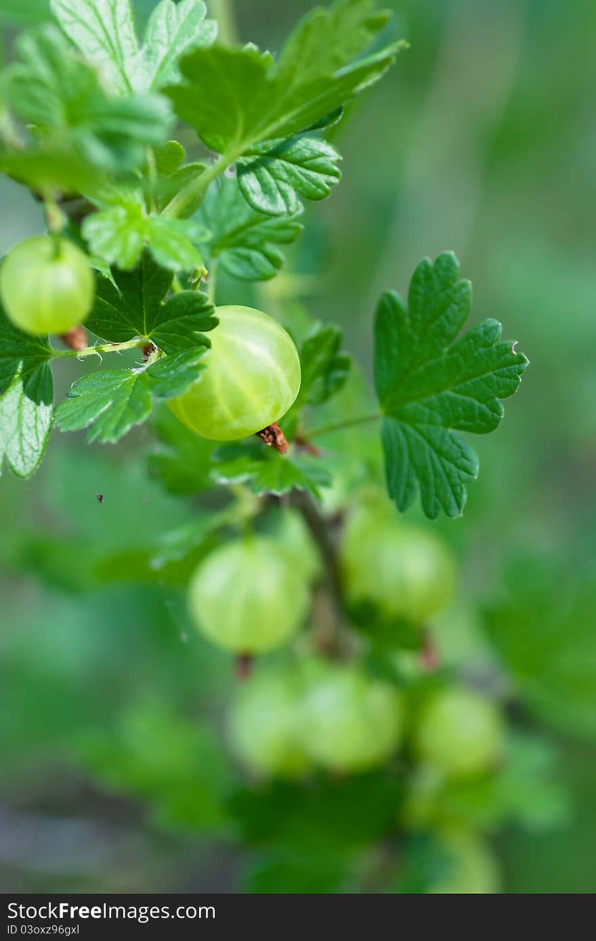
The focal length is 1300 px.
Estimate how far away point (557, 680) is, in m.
0.238
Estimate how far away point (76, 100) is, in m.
0.120
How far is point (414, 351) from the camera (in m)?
0.162
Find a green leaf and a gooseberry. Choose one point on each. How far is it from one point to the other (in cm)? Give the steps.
Green leaf: at (437, 386), depth ~ 15.8 cm
Gooseberry: at (242, 378), depth ~ 13.7 cm
Difference in the image plane ~ 2.3 cm
Depth difference = 15.8 - 13.7 = 2.1 cm
Distance = sqrt(difference in the image plane**2 + depth difference**2) = sqrt(2.3**2 + 2.1**2) = 3.1 cm
